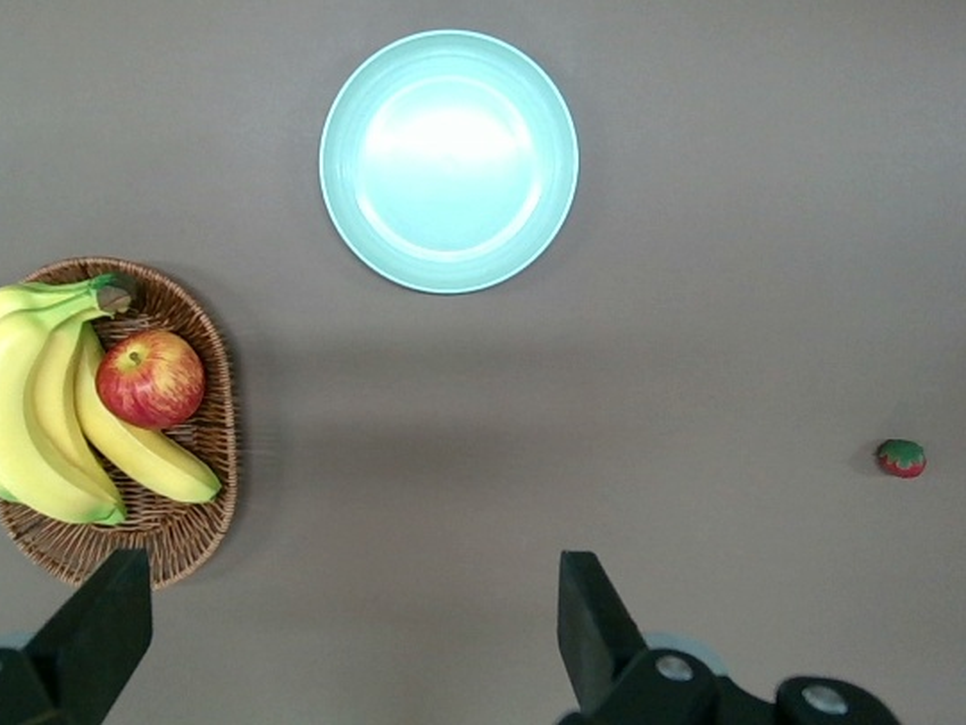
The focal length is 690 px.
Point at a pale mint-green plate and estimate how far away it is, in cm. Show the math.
Location: (449, 152)
Edges: (449, 31), (449, 291)
Apparent size = 291 - 31 = 260 px
Real size ≈ 19.8 cm
Distance = focal length · real size / apparent size = 690 · 19.8 / 260 = 52.5 cm
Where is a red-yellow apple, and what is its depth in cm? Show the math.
Location: (150, 375)
Edges: (108, 406), (197, 355)
Apparent size = √((197 - 108)² + (406 - 355)²) = 103 px
Real size ≈ 7.4 cm
Distance = focal length · real size / apparent size = 690 · 7.4 / 103 = 49.6 cm
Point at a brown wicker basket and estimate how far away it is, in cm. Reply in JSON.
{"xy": [183, 536], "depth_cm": 57.6}
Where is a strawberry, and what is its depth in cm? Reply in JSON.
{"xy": [900, 456], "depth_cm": 55.9}
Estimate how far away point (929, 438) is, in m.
0.576
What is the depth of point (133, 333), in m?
0.568
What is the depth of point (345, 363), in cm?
57.4
